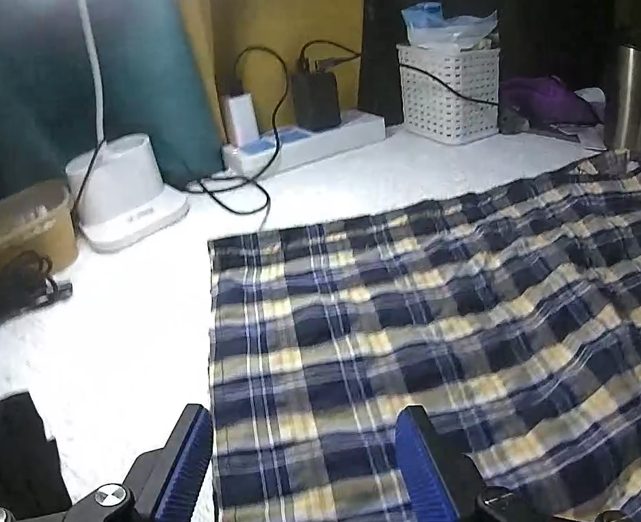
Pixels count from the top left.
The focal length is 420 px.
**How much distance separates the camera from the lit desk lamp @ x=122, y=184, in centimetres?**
36 centimetres.

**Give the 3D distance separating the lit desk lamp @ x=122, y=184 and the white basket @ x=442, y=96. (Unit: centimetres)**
35 centimetres.

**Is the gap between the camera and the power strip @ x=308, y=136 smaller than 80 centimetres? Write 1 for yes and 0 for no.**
1

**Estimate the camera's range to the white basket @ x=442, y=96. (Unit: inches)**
17 inches.

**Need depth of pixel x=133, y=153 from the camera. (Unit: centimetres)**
36 centimetres.

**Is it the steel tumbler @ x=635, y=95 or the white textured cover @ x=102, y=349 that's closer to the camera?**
The white textured cover.

